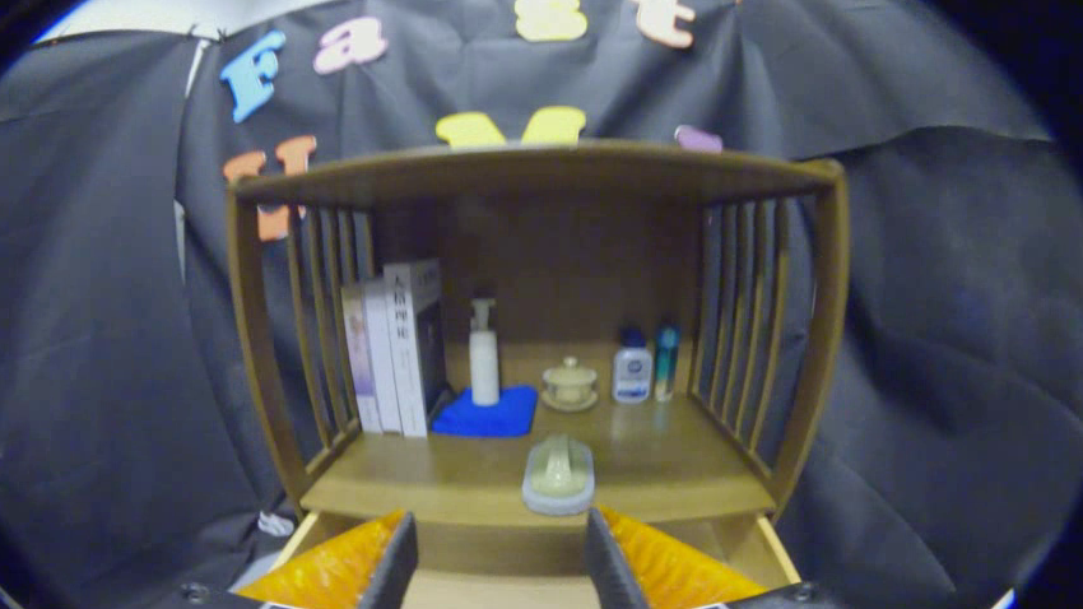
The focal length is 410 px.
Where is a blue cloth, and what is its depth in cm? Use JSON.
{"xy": [466, 421], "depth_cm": 58.1}
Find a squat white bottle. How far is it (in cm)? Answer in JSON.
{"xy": [631, 363], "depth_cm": 62.5}
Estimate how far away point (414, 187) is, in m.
0.415
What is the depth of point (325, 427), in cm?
47.8
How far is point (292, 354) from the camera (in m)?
1.006
